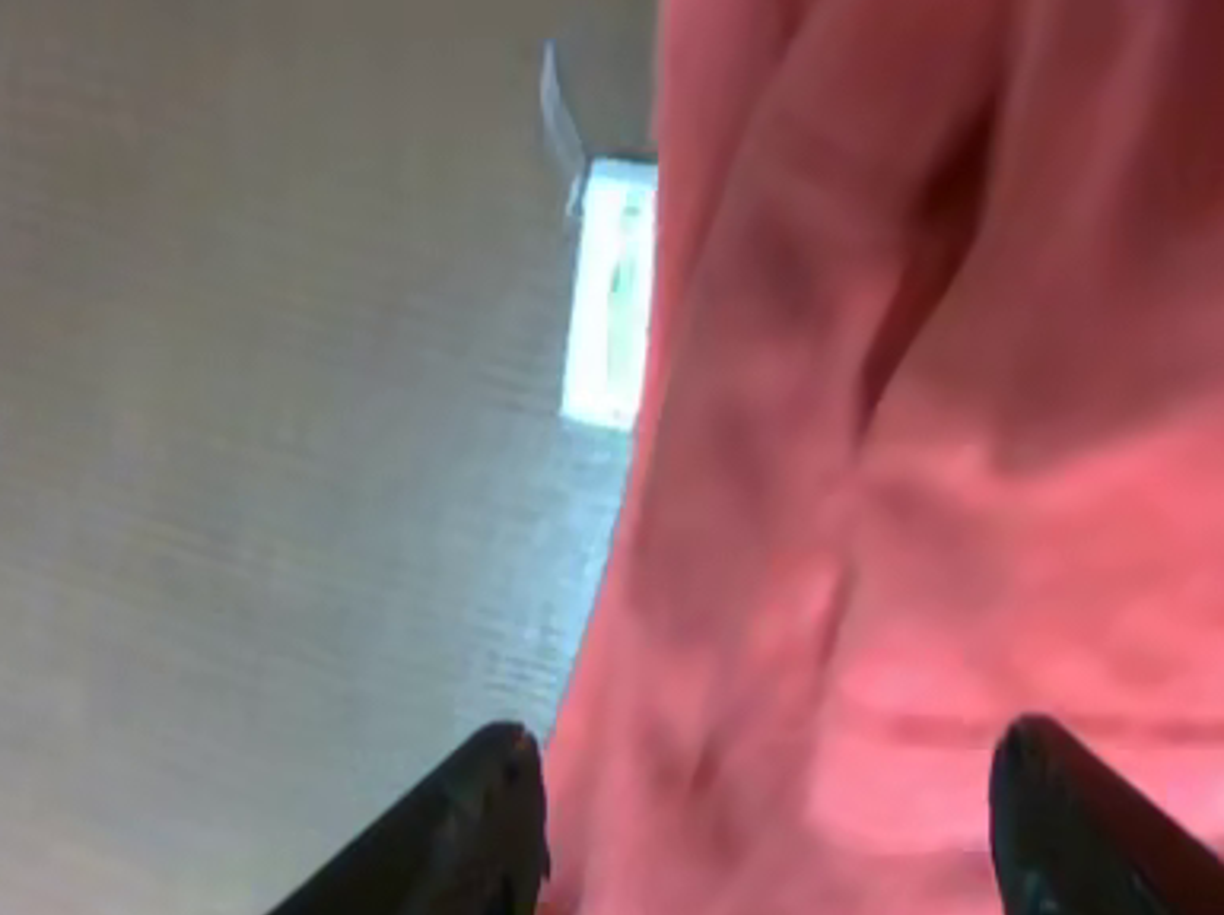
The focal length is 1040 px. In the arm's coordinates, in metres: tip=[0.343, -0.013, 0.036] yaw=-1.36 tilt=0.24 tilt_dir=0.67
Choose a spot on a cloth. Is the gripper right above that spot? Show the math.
Cloth: pixel (1209, 424)
Going straight down, the gripper lands at: (788, 623)
Offset right in the image ≈ 0.045 m
Offset up in the image ≈ 0.027 m
Image right, in the arm's axes = (cos(yaw), sin(yaw)) = (cos(-1.36), sin(-1.36)) = (0.209, -0.978)
Image up, in the arm's axes = (-sin(yaw), cos(yaw)) = (0.978, 0.209)
Move = offset right × image right + offset up × image up = 0.045 × (0.209, -0.978) + 0.027 × (0.978, 0.209) = (0.036, -0.038) m
Target = tip + move = (0.343, -0.013) + (0.036, -0.038) = (0.379, -0.051) m
Length of the move = √(0.036² + (-0.038)²) = 0.052 m
Lined up (within 0.02 m)? 0.052 ≥ 0.02, so no
